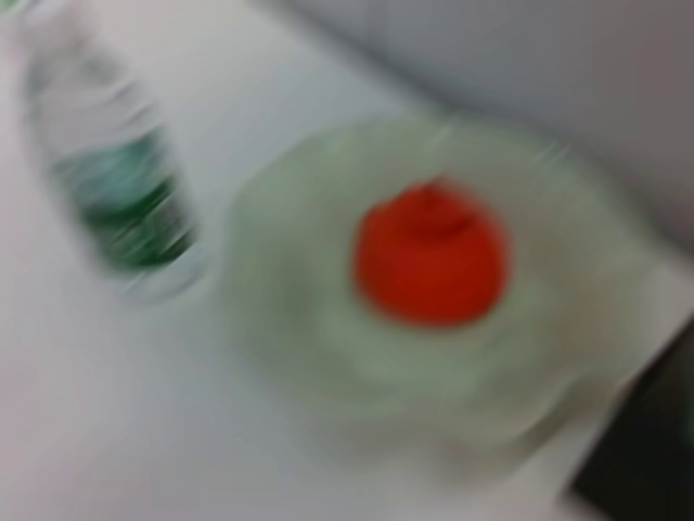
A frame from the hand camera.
Looking at the spot at <393, 424> and the spot at <554, 261>, the one further back is the spot at <554, 261>.
A straight line from the spot at <633, 204> to the spot at <358, 141> would be 19.6 cm long.
Of the two, the spot at <633, 204> and the spot at <653, 376>, the one nearest the camera is the spot at <653, 376>.
The depth of the spot at <625, 99> is 40.7 cm.
The distance from the camera to the spot at <358, 141> is 40.2 cm.
The range from the camera to the spot at <528, 42> is 43.6 cm.
